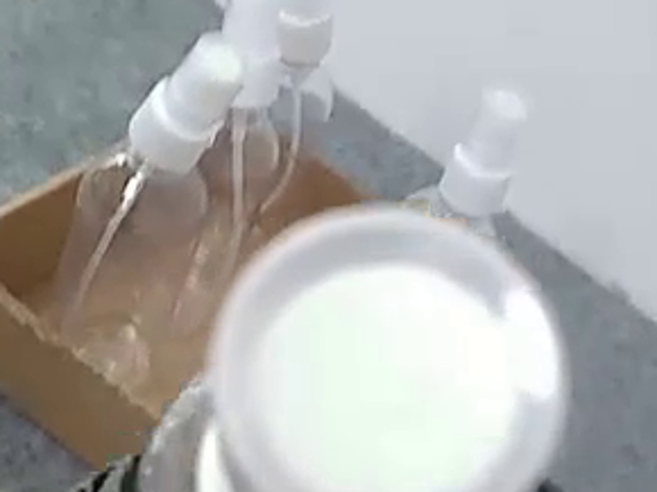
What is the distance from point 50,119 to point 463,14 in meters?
0.22

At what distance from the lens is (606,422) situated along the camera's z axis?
48.1cm

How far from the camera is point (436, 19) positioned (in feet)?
1.83

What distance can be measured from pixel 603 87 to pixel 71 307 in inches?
11.47

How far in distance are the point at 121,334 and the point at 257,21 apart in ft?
0.45

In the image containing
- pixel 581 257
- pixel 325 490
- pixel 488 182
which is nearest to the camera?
pixel 325 490

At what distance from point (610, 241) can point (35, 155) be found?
0.31 meters

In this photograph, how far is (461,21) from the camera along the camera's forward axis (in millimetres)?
551

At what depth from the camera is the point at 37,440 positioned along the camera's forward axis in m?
0.37

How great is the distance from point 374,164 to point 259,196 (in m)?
0.16

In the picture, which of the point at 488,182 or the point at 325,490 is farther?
the point at 488,182

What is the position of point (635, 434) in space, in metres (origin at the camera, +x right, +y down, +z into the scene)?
(0.147, 0.090, 0.483)

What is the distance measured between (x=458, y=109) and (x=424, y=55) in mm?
36

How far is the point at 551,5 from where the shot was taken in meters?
0.52

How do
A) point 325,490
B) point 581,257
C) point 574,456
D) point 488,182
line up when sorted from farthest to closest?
point 581,257 > point 574,456 > point 488,182 > point 325,490

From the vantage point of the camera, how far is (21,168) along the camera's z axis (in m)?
0.47

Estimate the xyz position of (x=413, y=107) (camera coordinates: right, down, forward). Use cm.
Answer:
(4.9, -8.0, 59.1)

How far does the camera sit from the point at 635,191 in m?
0.54

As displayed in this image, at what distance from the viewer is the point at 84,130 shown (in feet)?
1.66

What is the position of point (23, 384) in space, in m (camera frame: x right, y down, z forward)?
(-0.110, 0.050, 0.368)

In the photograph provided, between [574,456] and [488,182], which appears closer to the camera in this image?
[488,182]

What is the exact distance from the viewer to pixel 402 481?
3.15 inches
